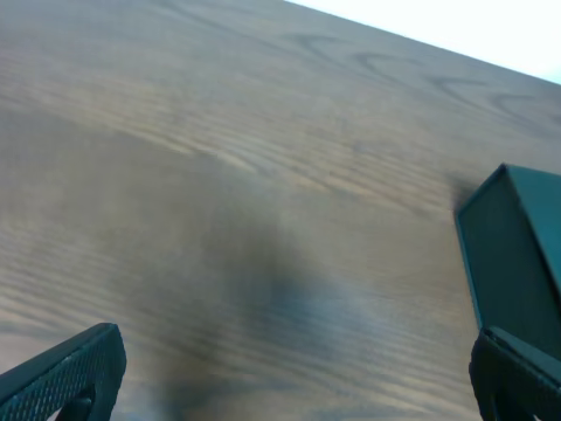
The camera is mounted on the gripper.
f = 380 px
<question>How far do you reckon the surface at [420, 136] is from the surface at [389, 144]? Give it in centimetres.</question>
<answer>4.9 cm</answer>
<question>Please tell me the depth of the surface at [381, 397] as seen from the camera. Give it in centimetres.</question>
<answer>27.3 cm</answer>
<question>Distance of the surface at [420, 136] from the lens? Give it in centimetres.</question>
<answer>45.0 cm</answer>
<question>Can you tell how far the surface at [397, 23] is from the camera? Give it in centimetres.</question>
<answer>58.6 cm</answer>
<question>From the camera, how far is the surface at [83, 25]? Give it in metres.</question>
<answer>0.450 m</answer>
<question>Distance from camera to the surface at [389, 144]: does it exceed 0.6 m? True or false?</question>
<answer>False</answer>
